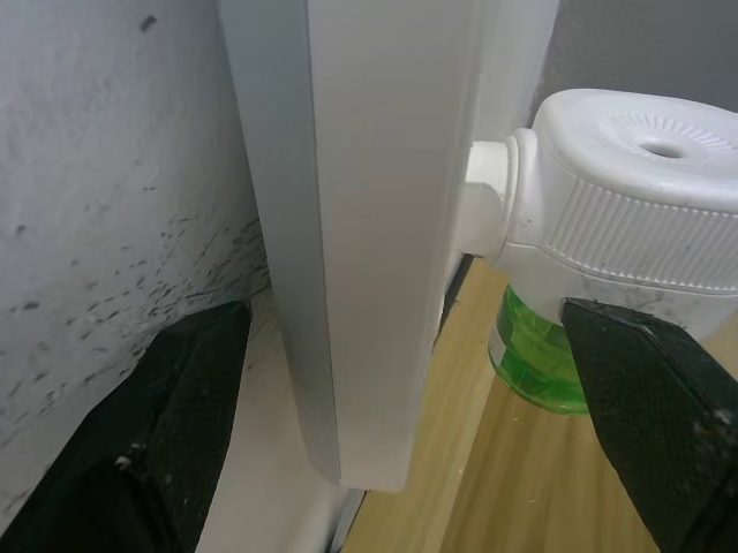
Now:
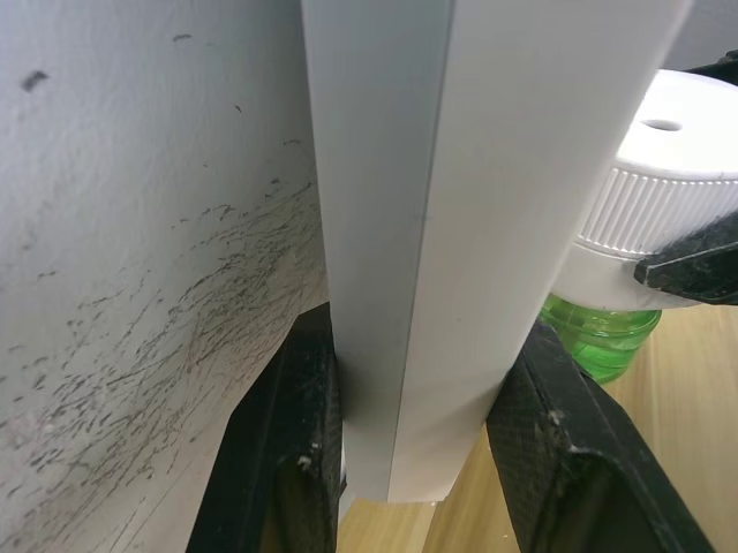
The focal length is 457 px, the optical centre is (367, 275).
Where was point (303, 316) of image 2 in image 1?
on the gripper
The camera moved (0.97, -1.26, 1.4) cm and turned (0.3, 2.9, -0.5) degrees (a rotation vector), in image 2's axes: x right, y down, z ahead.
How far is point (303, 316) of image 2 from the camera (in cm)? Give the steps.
Match in image 1: it moves with the camera, so can't triangulate
Depth by eye ~ 8.2 cm
